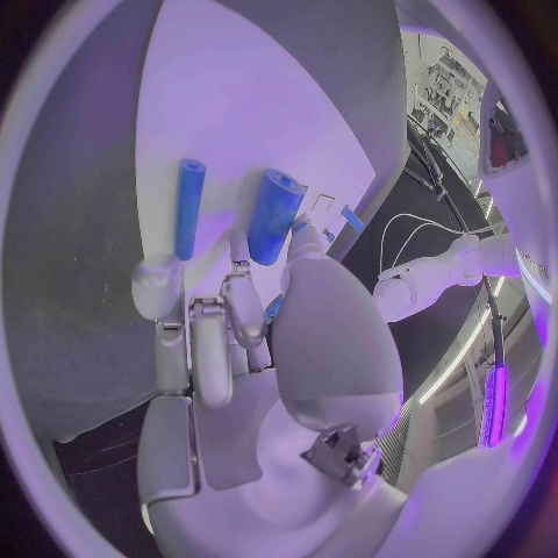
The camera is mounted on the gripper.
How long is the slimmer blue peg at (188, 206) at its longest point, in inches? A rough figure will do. 2
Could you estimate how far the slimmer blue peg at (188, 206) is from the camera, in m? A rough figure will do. 0.07
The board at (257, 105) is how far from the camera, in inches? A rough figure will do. 3
